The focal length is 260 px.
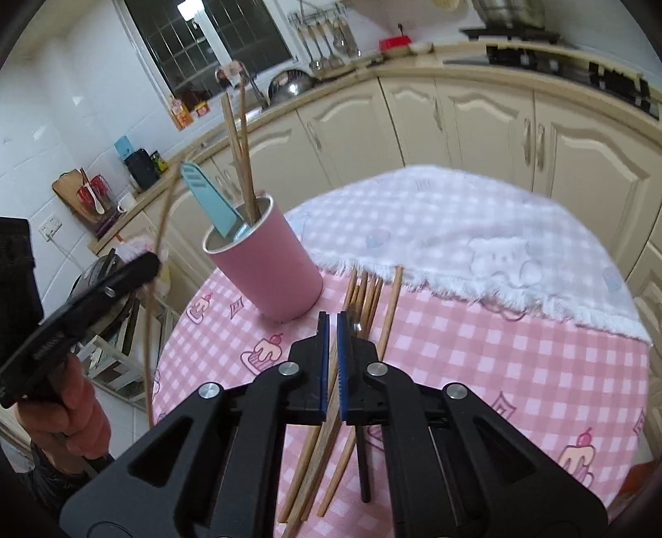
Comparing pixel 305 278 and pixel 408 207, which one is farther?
pixel 408 207

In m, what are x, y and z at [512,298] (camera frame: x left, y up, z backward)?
(-0.150, -0.036, -0.174)

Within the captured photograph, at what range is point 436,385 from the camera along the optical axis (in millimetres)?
163

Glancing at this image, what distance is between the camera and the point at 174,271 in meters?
1.201

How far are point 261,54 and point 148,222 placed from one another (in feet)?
4.148

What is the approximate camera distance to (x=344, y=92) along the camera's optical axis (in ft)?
3.322

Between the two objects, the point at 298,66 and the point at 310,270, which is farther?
the point at 298,66

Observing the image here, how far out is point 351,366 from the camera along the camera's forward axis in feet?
0.268

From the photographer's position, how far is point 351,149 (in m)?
1.192

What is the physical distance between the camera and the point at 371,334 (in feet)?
0.711

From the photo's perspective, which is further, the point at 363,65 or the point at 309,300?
the point at 363,65

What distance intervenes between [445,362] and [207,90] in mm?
1838

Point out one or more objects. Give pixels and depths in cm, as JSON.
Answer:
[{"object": "loose chopsticks", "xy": [368, 298], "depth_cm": 24.2}]

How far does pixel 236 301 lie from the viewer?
12.36 inches

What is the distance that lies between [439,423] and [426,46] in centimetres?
174.1

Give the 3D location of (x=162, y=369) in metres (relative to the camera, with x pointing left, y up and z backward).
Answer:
(0.239, -0.160, -0.272)

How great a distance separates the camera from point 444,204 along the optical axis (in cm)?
29.2

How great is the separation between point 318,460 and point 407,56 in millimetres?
1740
